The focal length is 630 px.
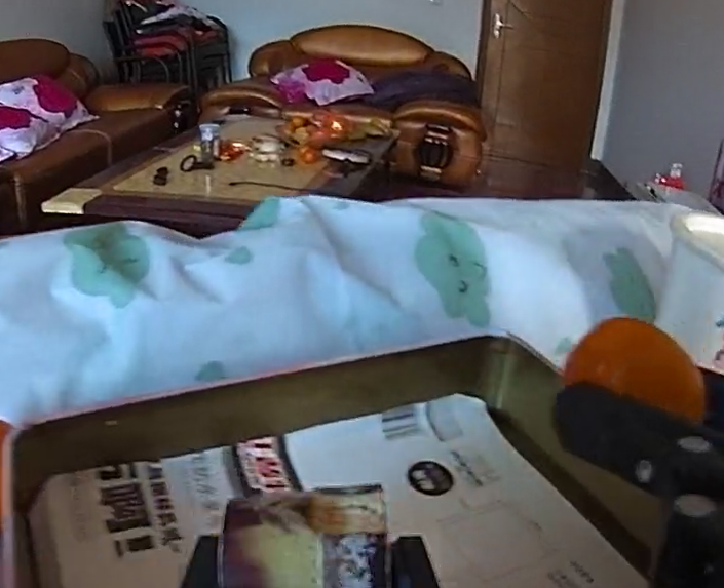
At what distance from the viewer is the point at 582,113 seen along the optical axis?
4.182 m

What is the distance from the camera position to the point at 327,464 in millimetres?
236

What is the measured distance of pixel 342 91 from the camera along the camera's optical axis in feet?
11.093

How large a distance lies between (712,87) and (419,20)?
80.32 inches

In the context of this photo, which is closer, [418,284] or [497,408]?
[497,408]

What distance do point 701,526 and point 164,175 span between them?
179.7 centimetres

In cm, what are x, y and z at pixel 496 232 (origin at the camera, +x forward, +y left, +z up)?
(34.4, -7.5, 3.5)

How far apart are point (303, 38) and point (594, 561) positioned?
3.998 meters

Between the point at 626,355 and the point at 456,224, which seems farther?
the point at 456,224

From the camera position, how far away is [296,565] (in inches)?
3.84

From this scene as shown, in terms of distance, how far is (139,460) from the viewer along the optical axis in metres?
0.210

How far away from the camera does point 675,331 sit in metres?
0.278

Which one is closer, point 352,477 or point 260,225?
point 352,477

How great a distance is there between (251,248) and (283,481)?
4.45 inches

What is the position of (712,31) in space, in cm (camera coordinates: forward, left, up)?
(263.2, -176.7, 139.2)

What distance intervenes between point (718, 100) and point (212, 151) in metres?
2.374

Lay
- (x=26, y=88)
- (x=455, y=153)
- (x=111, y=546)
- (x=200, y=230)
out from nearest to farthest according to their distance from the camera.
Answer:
(x=111, y=546)
(x=200, y=230)
(x=26, y=88)
(x=455, y=153)

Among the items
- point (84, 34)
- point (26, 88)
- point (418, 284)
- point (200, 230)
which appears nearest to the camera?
point (418, 284)

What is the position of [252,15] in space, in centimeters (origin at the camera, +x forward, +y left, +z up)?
(405.8, 71.7, 197.2)

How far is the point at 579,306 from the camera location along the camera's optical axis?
0.341m

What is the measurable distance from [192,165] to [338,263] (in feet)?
5.421

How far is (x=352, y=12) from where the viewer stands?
4012 mm

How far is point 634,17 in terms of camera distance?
11.914 ft
